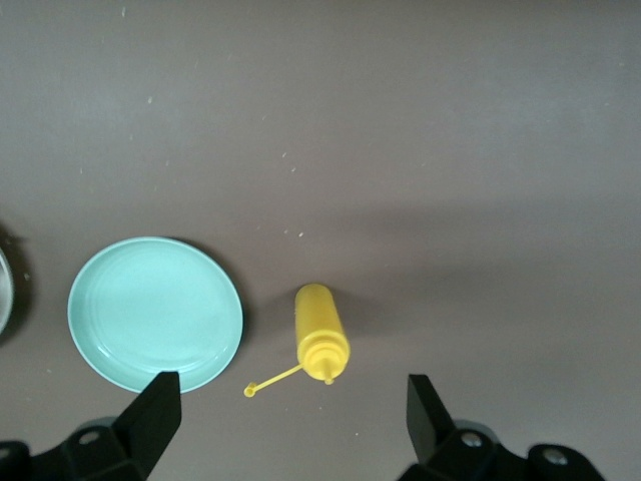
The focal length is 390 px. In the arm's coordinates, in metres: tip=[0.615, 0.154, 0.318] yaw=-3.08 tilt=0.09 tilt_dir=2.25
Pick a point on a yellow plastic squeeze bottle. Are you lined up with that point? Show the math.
Yellow plastic squeeze bottle: at (324, 346)
Going straight down, the gripper lands at: (298, 243)
Offset right in the picture ≈ 0.021 m
Offset up in the picture ≈ -0.064 m
Picture right, in the arm's axes = (cos(yaw), sin(yaw)) = (cos(-3.08), sin(-3.08)) = (-0.998, -0.062)
Picture up, in the arm's axes = (-sin(yaw), cos(yaw)) = (0.062, -0.998)
Move = offset right × picture right + offset up × picture up = 0.021 × (-0.998, -0.062) + (-0.064) × (0.062, -0.998) = (-0.025, 0.063) m
Goal = tip + move = (0.615, 0.154) + (-0.025, 0.063) = (0.590, 0.217) m
Length of the move = √((-0.025)² + 0.063²) = 0.068 m
Lined up (within 0.02 m)? 0.068 ≥ 0.02, so no
